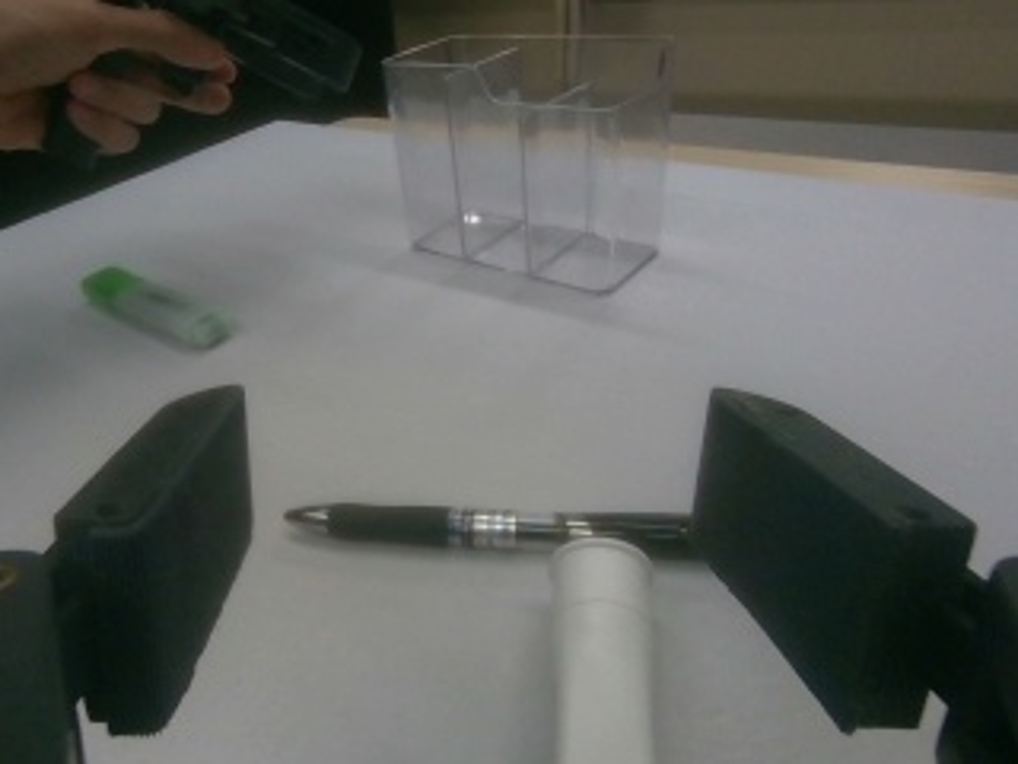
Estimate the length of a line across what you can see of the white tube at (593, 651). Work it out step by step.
Actual size ~ 2.0 cm
Endpoints: (559, 652), (651, 650)
Size in pixels = sqrt((651 - 559)**2 + (652 - 650)**2) = 92 px
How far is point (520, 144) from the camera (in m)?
0.309
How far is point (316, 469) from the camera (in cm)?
25.3
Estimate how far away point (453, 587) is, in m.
0.203
